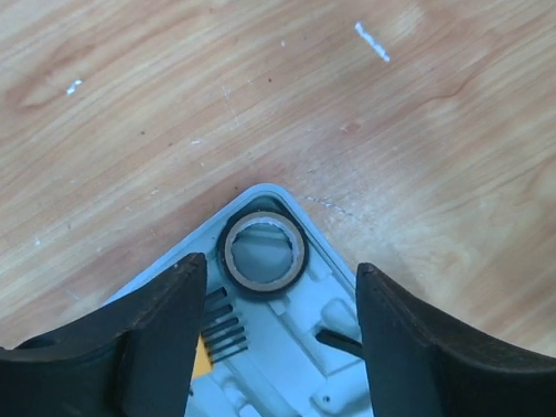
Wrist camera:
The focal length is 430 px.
Question: Estimate the camera's range to the black tape roll seen at <264, 252>.
Answer: 21.4 cm.

Question: How far does the camera sit from the spot at pixel <262, 376>?
Answer: 21.5 cm.

Question: Tell me how far it is between the spot at pixel <466, 282> and the black tape roll seen at <264, 252>.
Answer: 11.5 cm.

